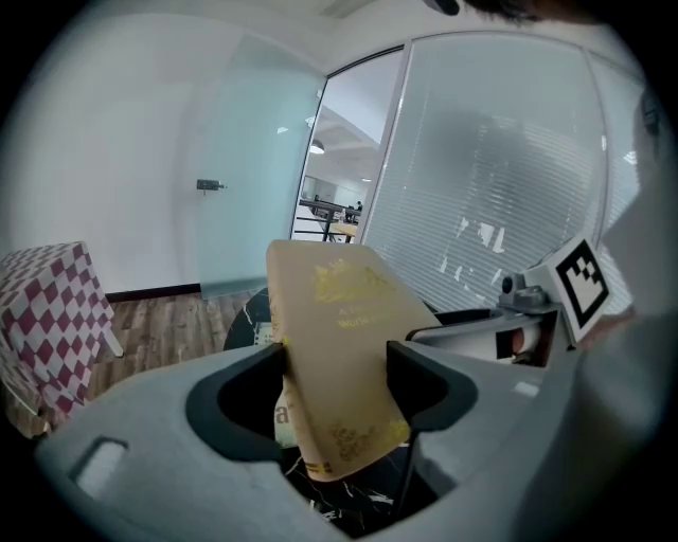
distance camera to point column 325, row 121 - 174.7 centimeters
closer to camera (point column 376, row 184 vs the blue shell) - not in frame
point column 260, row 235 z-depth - 143.3 centimeters
